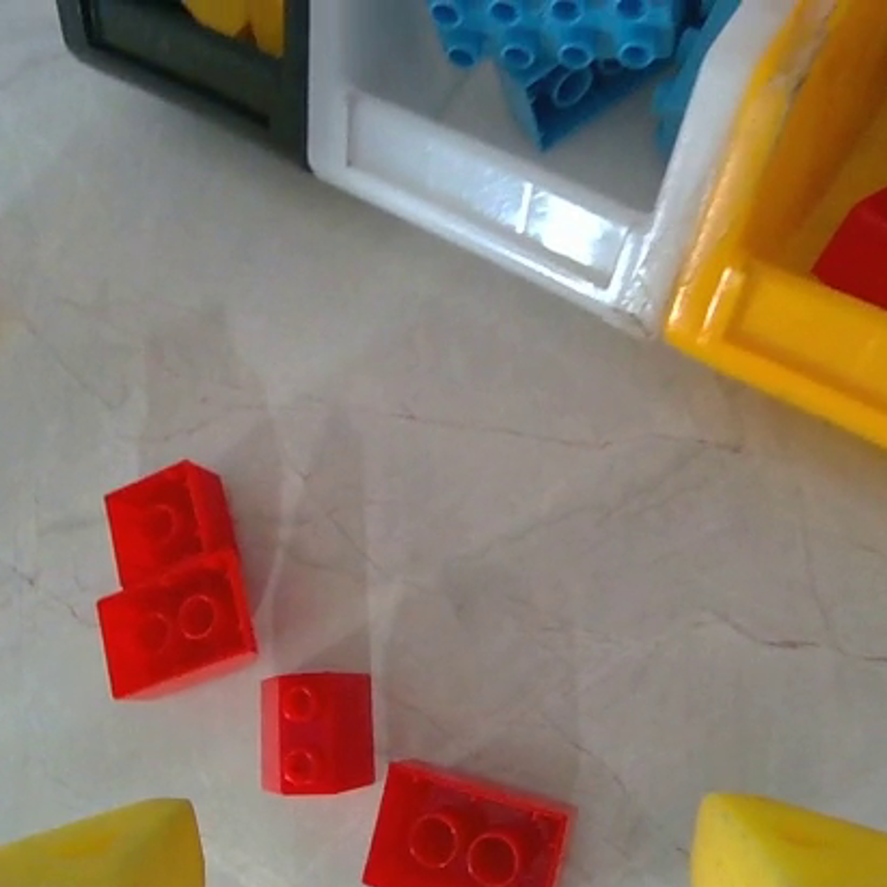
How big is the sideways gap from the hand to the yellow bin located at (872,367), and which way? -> 10 cm right
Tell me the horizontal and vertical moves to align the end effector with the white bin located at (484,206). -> 1 cm right; 5 cm up
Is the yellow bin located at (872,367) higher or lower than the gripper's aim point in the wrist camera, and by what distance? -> 2 cm up
